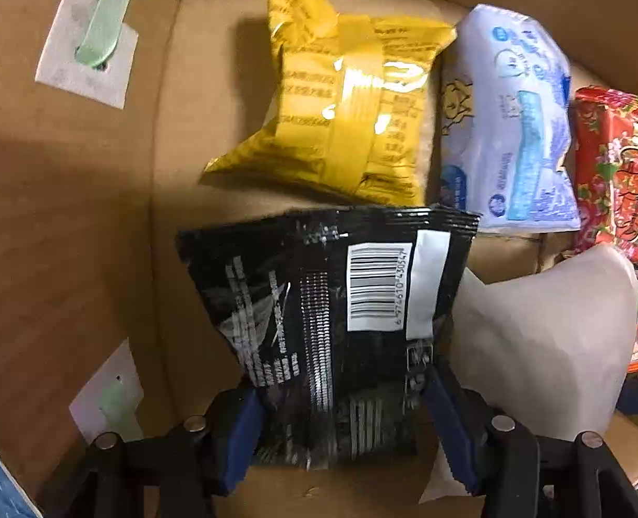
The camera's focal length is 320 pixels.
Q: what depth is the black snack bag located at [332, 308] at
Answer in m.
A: Roughly 0.088 m.
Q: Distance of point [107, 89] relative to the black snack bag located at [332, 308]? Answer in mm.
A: Roughly 115 mm.
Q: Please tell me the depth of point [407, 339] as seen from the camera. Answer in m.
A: Roughly 0.091 m.
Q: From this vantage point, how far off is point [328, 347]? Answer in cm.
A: Roughly 9.0 cm.
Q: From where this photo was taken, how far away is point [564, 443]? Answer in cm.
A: Roughly 5.5 cm.
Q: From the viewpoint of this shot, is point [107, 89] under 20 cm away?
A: Yes.
